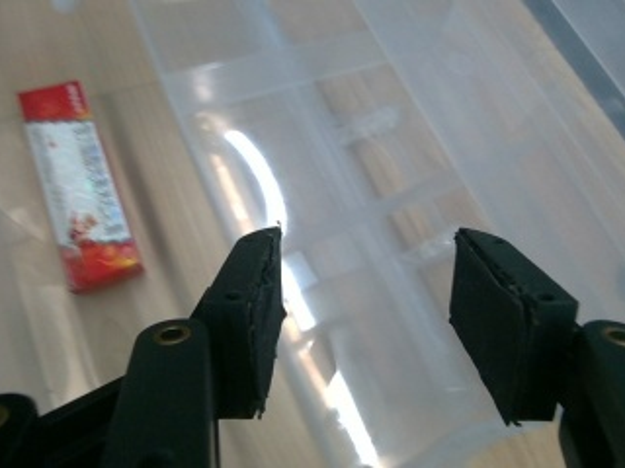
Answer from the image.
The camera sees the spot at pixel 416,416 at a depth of 27 centimetres.
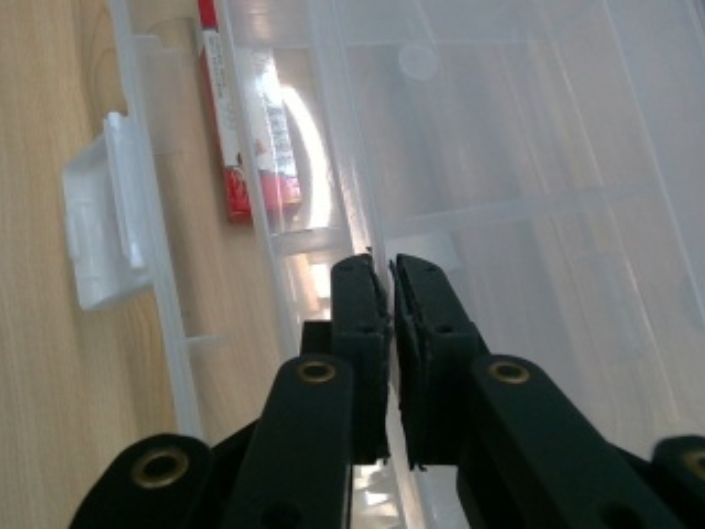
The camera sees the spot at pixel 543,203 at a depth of 19 centimetres.
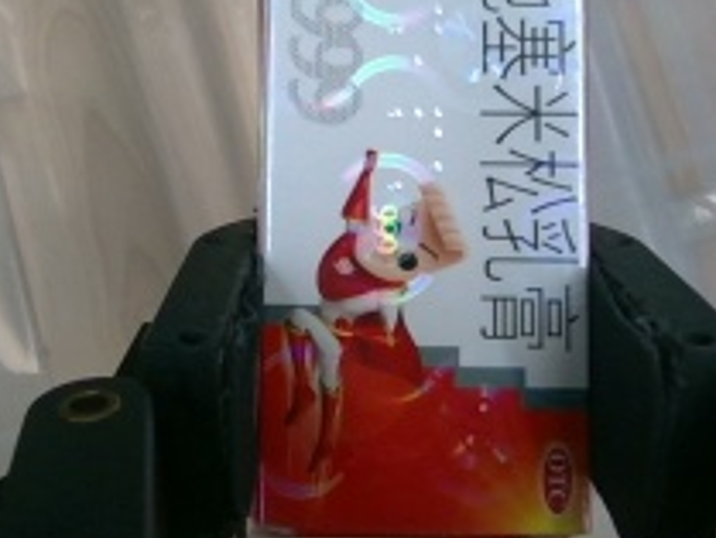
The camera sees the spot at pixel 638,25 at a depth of 32 centimetres.
